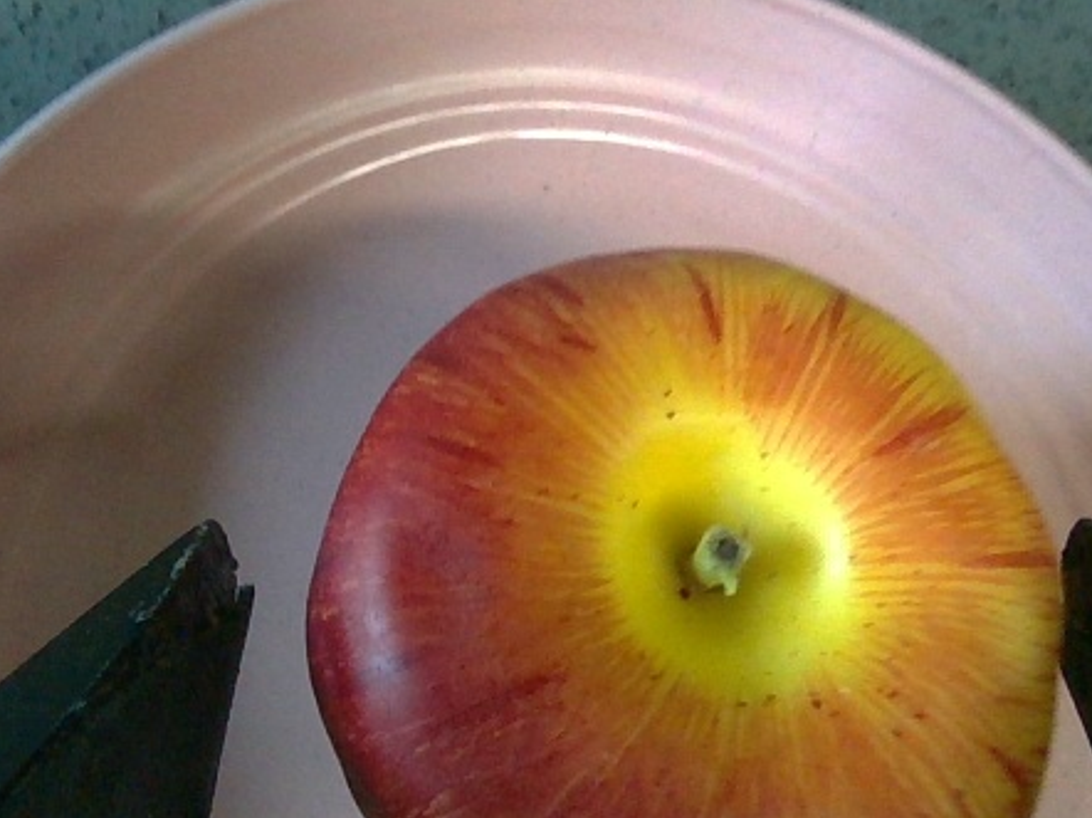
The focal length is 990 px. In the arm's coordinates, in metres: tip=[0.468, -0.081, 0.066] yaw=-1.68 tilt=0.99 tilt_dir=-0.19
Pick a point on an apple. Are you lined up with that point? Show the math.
Apple: at (683, 584)
Spot straight below the gripper: (629, 535)
Error right in the image ≈ -0.001 m
Error up in the image ≈ -0.009 m
Image right, in the arm's axes = (cos(yaw), sin(yaw)) = (cos(-1.68), sin(-1.68)) = (-0.109, -0.994)
Image up, in the arm's axes = (-sin(yaw), cos(yaw)) = (0.994, -0.109)
Move = error right · image right + error up · image up = -0.001 · (-0.109, -0.994) + (-0.009) · (0.994, -0.109) = (-0.009, 0.002) m
New position = tip + move = (0.468, -0.081) + (-0.009, 0.002) = (0.459, -0.079) m
Distance to move = √((-0.009)² + 0.002²) = 0.009 m
Lined up (within 0.02 m)? 0.009 < 0.02, so yes
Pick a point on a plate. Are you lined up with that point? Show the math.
Plate: at (124, 265)
Spot straight below the gripper: (629, 535)
Error right in the image ≈ -0.064 m
Error up in the image ≈ 0.041 m
Image right, in the arm's axes = (cos(yaw), sin(yaw)) = (cos(-1.68), sin(-1.68)) = (-0.109, -0.994)
Image up, in the arm's axes = (-sin(yaw), cos(yaw)) = (0.994, -0.109)
Move = error right · image right + error up · image up = -0.064 · (-0.109, -0.994) + 0.041 · (0.994, -0.109) = (0.048, 0.059) m
New position = tip + move = (0.468, -0.081) + (0.048, 0.059) = (0.516, -0.022) m
Distance to move = √(0.048² + 0.059²) = 0.076 m
Lined up (within 0.02 m)? 0.076 ≥ 0.02, so no
